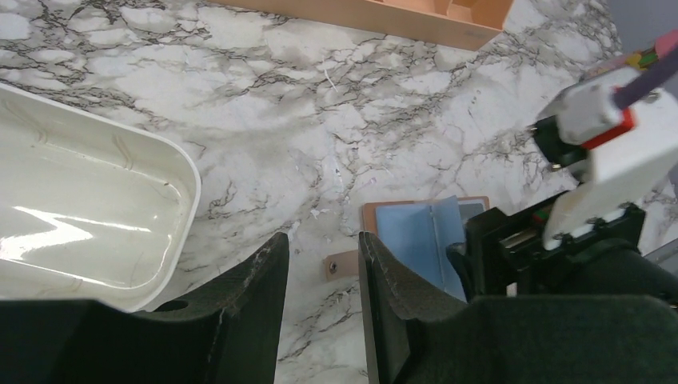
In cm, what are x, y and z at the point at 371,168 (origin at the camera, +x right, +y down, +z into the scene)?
(2.9, -2.7, 34.4)

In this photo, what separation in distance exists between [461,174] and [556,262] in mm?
221

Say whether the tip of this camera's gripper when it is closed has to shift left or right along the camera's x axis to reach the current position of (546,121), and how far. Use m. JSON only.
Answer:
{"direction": "right", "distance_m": 0.100}

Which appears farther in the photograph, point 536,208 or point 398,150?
point 398,150

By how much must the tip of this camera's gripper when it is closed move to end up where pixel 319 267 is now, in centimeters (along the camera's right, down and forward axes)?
(-1.3, 4.4, 15.5)

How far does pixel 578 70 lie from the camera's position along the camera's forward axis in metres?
0.520

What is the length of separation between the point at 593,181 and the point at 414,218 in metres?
0.205

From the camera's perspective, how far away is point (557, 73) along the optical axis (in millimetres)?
498

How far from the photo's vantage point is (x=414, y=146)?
1.215 ft

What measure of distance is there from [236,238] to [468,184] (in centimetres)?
25.7

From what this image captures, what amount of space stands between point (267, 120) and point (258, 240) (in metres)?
0.107

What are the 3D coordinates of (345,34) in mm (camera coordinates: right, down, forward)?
(4, -170, 362)

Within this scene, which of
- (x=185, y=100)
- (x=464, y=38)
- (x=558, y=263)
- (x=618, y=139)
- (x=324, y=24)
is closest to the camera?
(x=618, y=139)

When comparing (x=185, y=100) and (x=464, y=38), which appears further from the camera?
(x=464, y=38)

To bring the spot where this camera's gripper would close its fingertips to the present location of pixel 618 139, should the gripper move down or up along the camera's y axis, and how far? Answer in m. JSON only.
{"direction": "up", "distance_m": 0.042}

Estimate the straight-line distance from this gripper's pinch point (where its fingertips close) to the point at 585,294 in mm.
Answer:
129

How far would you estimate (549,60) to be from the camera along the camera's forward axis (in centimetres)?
49.7

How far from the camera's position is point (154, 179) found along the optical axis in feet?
0.867

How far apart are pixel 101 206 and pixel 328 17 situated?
26.5 centimetres

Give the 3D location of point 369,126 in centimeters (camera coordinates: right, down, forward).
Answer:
(2.8, -7.1, 35.3)

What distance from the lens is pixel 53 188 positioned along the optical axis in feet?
0.783

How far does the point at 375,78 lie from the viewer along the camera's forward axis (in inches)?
14.42

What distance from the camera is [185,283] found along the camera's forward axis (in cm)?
26.1

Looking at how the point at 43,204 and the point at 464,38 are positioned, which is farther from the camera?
the point at 464,38

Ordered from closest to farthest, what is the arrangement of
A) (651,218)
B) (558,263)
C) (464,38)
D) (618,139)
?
(618,139) < (558,263) < (464,38) < (651,218)

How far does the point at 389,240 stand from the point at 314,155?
0.348 feet

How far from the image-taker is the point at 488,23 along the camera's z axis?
0.415 metres
